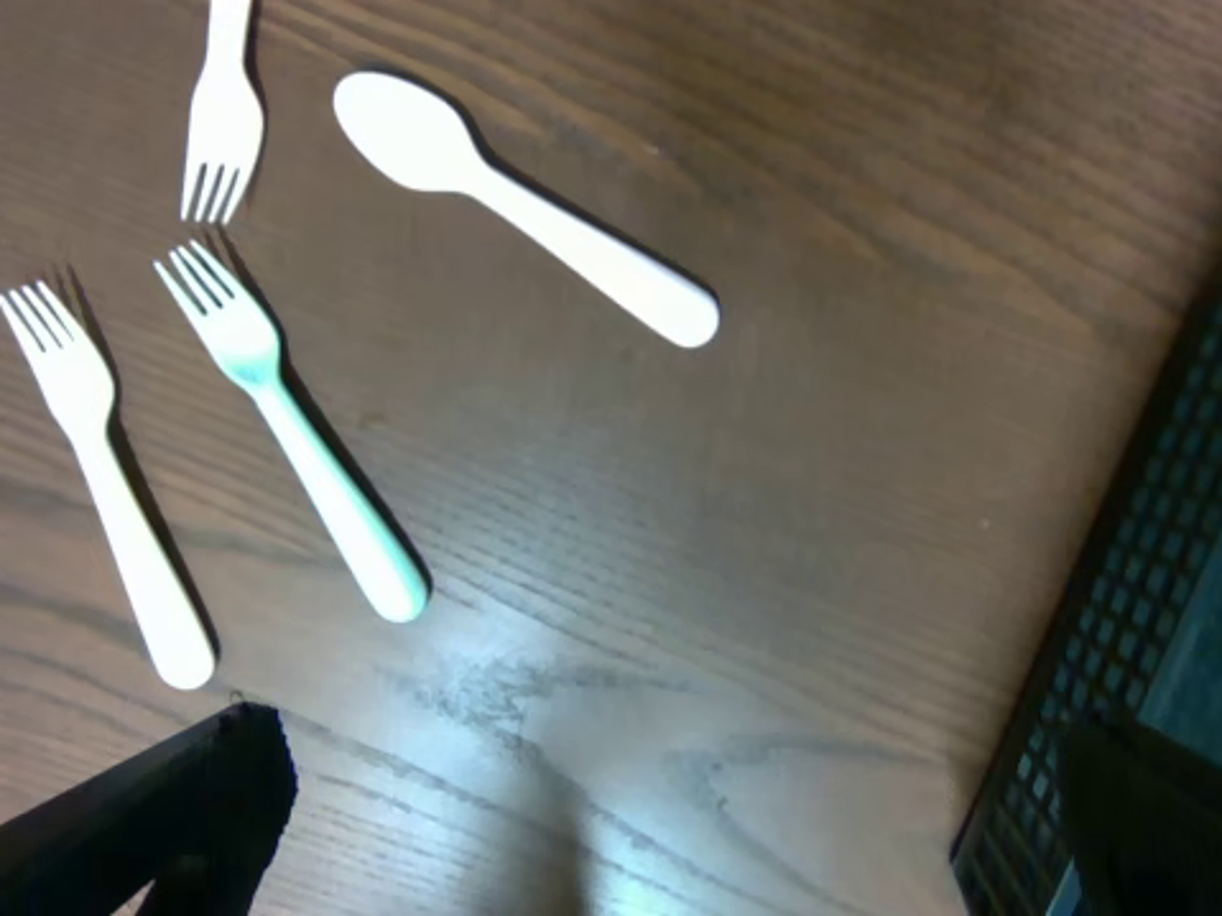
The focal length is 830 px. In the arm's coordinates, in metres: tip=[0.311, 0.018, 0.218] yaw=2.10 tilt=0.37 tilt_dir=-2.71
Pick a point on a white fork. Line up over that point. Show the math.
White fork: at (65, 358)
Spot straight below the gripper: (637, 495)
Error right in the image ~ -0.219 m
Error up in the image ~ 0.050 m
Image right, in the arm's axes = (cos(yaw), sin(yaw)) = (cos(2.10), sin(2.10)) = (-0.505, 0.863)
Image up, in the arm's axes = (-sin(yaw), cos(yaw)) = (-0.863, -0.505)
Move = error right * image right + error up * image up = -0.219 * (-0.505, 0.863) + 0.050 * (-0.863, -0.505) = (0.067, -0.214) m
Goal = tip + move = (0.311, 0.018) + (0.067, -0.214) = (0.378, -0.196) m
Length of the move = sqrt(0.067**2 + (-0.214)**2) = 0.224 m
Already lined up (within 0.02 m)? 0.224 >= 0.02, so no
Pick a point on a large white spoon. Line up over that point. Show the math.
Large white spoon: at (406, 128)
Spot straight below the gripper: (637, 495)
Error right in the image ~ -0.087 m
Error up in the image ~ 0.137 m
Image right, in the arm's axes = (cos(yaw), sin(yaw)) = (cos(2.10), sin(2.10)) = (-0.505, 0.863)
Image up, in the arm's axes = (-sin(yaw), cos(yaw)) = (-0.863, -0.505)
Move = error right * image right + error up * image up = -0.087 * (-0.505, 0.863) + 0.137 * (-0.863, -0.505) = (-0.074, -0.144) m
Goal = tip + move = (0.311, 0.018) + (-0.074, -0.144) = (0.237, -0.126) m
Length of the move = sqrt((-0.074)**2 + (-0.144)**2) = 0.162 m
Already lined up (within 0.02 m)? 0.162 >= 0.02, so no
